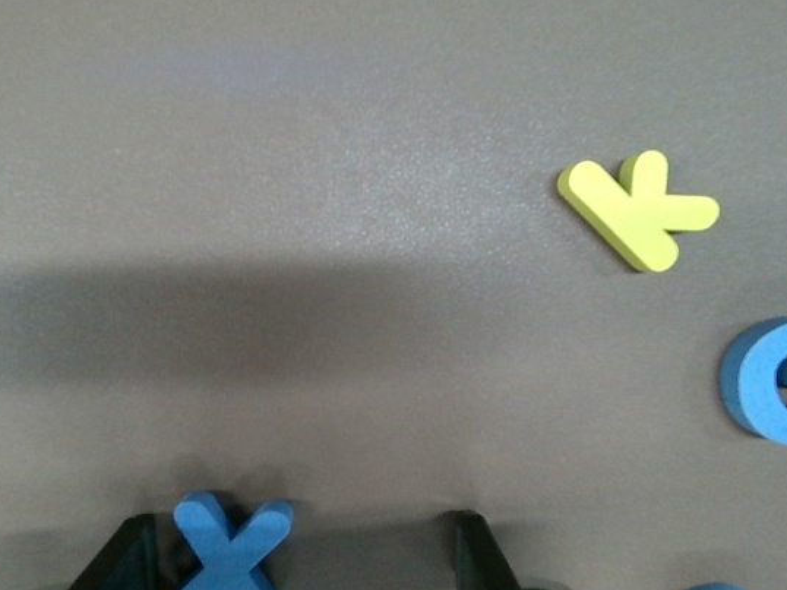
Prompt: Where does the blue round letter sit, left or right, with respect to the gripper?
a: right
b: left
Response: a

Prompt: Vertically, in the gripper's view, how far is the blue round letter from the jaws' center line?
a: 1.9 inches down
b: 1.9 inches up
Response: b

